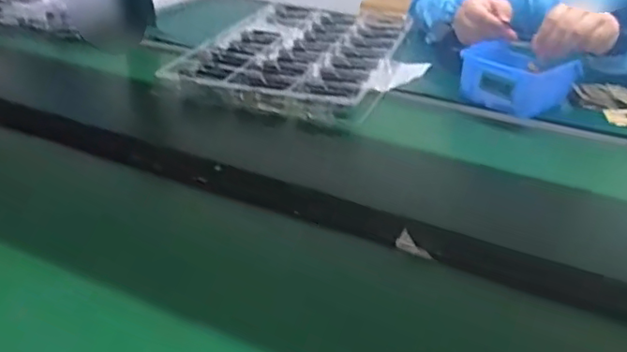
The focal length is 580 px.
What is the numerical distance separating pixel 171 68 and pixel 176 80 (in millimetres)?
27

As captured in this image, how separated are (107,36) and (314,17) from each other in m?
0.381

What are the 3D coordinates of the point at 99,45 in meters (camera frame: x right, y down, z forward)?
(-0.373, -0.228, 1.014)

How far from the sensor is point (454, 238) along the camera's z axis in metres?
0.656

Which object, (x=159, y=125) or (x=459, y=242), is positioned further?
(x=159, y=125)

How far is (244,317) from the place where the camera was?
1.880 ft

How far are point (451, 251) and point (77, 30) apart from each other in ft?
2.379

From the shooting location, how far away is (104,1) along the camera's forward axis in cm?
98.5

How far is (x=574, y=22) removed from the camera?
0.761m

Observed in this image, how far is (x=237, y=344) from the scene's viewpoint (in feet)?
1.850

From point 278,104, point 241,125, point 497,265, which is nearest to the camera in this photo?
point 497,265

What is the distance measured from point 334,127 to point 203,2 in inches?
24.95

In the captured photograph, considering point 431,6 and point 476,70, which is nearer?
point 476,70

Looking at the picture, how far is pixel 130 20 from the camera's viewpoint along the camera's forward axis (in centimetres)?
100.2

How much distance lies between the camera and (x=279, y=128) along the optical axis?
81.3 cm

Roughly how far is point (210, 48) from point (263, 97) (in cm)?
21.7

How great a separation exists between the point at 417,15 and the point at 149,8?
0.488 metres

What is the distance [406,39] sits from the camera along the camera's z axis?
104.3cm

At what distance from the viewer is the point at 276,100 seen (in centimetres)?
75.5

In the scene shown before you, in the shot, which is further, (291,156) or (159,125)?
(159,125)

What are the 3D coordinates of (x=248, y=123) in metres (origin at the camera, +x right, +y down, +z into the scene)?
(-0.092, -0.075, 0.825)

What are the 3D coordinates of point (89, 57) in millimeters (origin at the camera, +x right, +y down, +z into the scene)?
(-398, -211, 1032)

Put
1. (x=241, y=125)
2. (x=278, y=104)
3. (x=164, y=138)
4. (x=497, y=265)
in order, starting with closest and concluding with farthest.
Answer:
(x=497, y=265)
(x=278, y=104)
(x=241, y=125)
(x=164, y=138)
